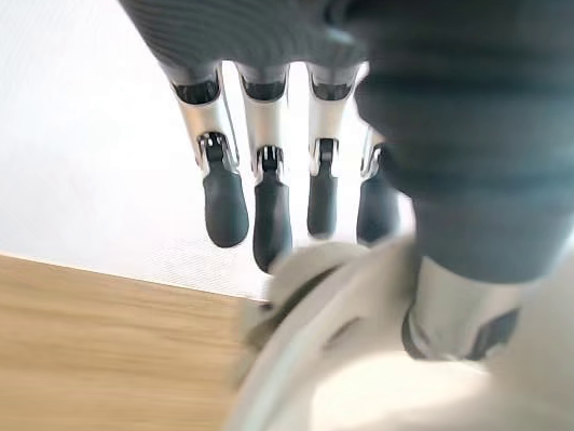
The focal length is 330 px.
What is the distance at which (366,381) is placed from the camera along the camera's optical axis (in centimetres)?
8.5

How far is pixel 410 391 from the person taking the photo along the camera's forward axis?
85 millimetres

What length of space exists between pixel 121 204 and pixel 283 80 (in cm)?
8.3

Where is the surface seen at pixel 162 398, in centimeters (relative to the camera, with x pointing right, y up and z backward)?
(-3.4, -4.9, -8.5)

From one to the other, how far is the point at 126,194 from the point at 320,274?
91 millimetres

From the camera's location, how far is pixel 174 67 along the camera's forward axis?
82mm

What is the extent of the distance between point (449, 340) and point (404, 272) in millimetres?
17

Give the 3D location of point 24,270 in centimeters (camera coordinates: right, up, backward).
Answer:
(-6.4, -1.3, -7.8)

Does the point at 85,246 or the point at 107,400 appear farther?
the point at 85,246

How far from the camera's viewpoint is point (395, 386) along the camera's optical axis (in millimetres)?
85

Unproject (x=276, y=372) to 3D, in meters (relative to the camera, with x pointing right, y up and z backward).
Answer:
(-0.002, -0.034, -0.070)

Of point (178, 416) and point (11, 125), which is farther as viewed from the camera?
point (11, 125)

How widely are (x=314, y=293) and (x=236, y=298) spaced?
32 mm

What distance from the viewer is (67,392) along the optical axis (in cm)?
7.5

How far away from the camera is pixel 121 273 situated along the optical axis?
12.5 cm

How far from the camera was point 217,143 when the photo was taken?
0.12 m

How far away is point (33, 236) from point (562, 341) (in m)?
0.17

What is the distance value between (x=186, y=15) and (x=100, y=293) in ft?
0.22

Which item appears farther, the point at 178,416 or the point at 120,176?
the point at 120,176

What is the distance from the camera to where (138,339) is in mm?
84

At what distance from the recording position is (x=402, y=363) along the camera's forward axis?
87 millimetres
